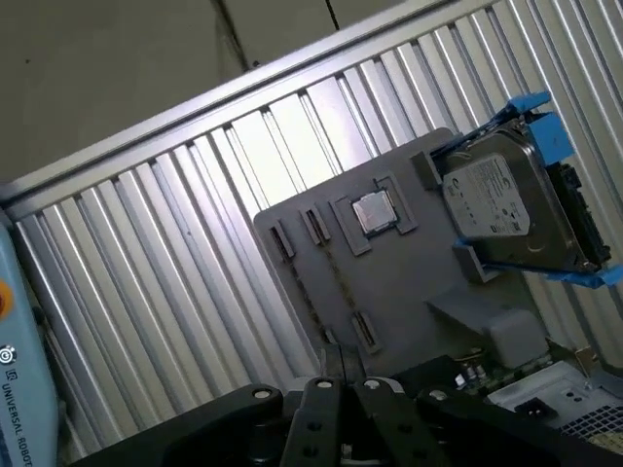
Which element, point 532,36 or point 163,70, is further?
point 163,70

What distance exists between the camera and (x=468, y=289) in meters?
0.36

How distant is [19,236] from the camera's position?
36.6 cm

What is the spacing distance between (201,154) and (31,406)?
26.8 centimetres

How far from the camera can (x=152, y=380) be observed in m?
0.37

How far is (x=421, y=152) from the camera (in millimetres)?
327

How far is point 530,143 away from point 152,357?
1.184ft

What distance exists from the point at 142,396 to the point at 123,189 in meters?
0.20

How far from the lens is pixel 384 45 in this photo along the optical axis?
0.37 metres

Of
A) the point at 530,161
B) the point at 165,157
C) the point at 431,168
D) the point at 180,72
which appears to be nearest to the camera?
the point at 530,161

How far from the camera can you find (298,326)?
14.58 inches

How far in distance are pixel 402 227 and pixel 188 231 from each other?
0.666ft

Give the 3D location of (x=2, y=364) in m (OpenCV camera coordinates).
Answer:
(-0.267, 0.109, 0.328)

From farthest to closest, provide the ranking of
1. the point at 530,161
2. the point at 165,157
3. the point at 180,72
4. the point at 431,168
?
the point at 180,72, the point at 165,157, the point at 431,168, the point at 530,161

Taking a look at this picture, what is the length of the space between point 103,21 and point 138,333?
1130 mm

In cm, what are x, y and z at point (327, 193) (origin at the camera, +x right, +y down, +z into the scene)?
(1.5, -4.2, 36.1)

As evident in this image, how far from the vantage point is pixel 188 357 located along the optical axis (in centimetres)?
36.9

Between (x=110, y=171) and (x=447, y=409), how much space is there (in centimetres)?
36.8

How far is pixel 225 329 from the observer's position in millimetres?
369

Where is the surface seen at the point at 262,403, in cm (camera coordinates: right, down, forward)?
(-1.3, 4.4, 10.1)

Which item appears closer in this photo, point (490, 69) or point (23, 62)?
point (490, 69)

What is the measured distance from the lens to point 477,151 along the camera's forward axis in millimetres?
267

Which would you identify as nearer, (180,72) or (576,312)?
(576,312)
